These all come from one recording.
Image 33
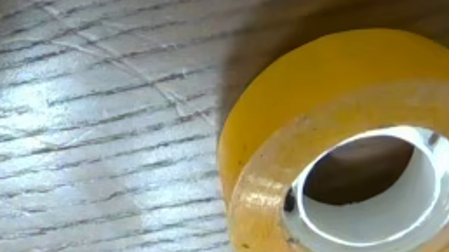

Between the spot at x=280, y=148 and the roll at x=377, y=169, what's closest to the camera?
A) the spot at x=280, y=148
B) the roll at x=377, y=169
A)
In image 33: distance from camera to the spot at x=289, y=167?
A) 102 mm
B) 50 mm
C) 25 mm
A)
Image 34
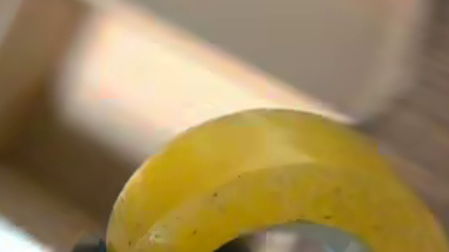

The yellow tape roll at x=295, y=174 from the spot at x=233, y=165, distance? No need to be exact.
9 mm.
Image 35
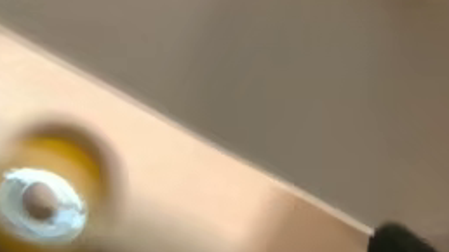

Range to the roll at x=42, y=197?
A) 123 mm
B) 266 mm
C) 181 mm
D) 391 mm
B)
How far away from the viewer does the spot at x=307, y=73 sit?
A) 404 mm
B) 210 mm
B)
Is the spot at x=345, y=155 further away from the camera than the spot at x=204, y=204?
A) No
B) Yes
A)
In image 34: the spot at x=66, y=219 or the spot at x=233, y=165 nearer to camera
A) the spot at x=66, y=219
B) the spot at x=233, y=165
B)
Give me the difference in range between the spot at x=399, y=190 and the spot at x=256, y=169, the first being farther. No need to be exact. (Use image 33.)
23 mm.
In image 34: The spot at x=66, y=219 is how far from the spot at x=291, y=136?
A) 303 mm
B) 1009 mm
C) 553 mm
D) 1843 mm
A)
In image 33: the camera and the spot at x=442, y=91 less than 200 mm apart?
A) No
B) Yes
B)
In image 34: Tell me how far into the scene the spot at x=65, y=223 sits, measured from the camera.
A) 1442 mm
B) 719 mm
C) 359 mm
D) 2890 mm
C)
